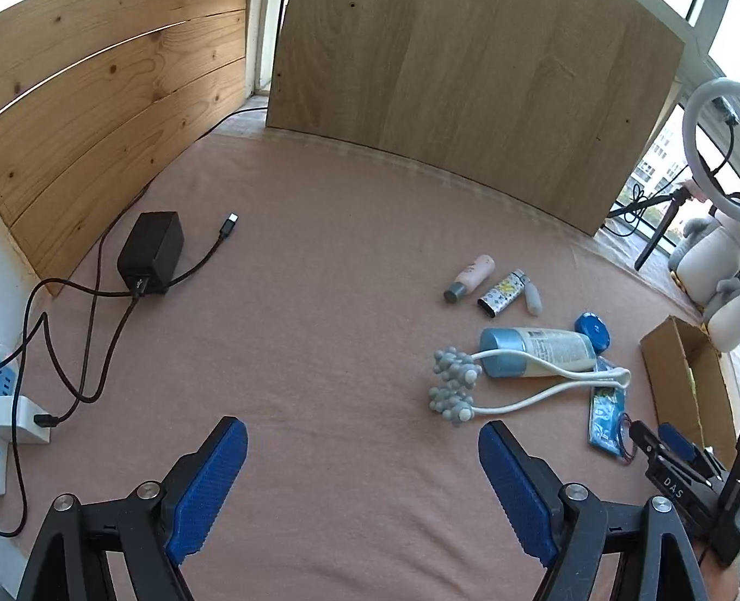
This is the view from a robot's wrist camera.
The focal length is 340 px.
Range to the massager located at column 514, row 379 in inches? The massager located at column 514, row 379 sits 10.7 inches from the camera.
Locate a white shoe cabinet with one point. This photo doesn't show any white shoe cabinet.
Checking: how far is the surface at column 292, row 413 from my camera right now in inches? In this image, the depth of the surface at column 292, row 413 is roughly 8.6 inches.
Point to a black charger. column 150, row 254
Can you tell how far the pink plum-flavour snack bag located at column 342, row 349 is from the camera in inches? I can't spot any pink plum-flavour snack bag.
